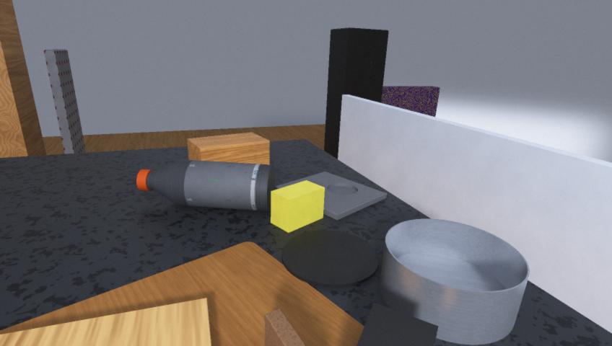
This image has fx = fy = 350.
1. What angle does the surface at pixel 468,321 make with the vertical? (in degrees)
0°
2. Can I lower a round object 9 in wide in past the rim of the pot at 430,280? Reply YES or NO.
NO
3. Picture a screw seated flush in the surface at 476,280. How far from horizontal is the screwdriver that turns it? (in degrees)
90°
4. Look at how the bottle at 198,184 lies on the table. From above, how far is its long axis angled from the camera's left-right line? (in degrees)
4°
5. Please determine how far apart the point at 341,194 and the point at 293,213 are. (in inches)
5 in
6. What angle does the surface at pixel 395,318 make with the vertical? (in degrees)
68°
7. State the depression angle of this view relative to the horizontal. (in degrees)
19°
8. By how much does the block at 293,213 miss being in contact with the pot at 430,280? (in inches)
5 in
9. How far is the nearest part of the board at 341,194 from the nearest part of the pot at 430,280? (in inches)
4 in
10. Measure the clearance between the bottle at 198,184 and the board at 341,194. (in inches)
1 in
